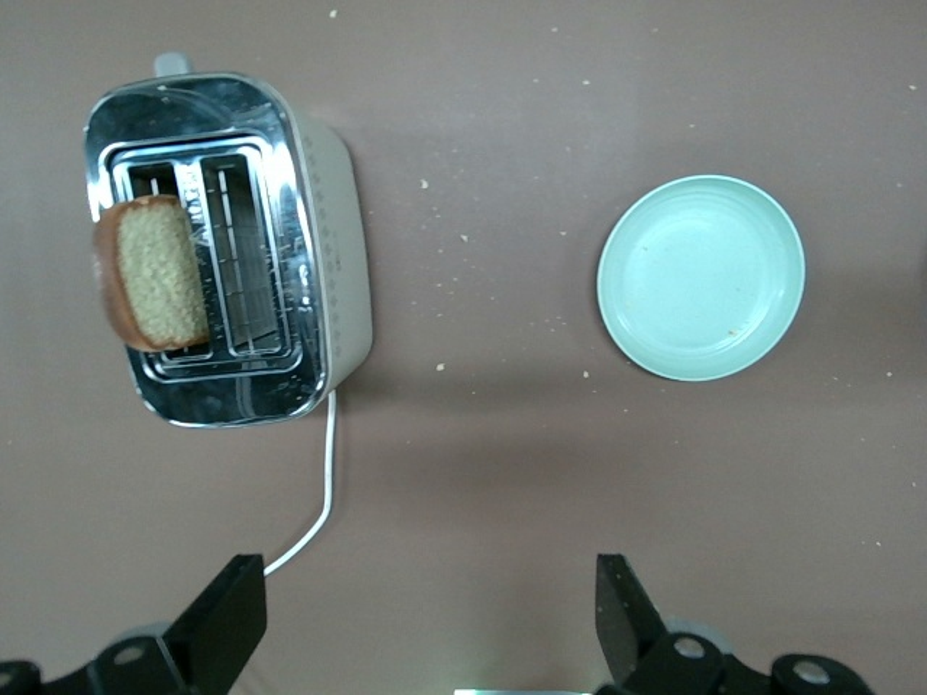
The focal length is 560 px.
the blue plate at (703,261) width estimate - 7.8 inches
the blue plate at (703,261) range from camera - 21.8 inches
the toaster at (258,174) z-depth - 15.0 inches
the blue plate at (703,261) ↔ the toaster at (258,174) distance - 16.3 inches
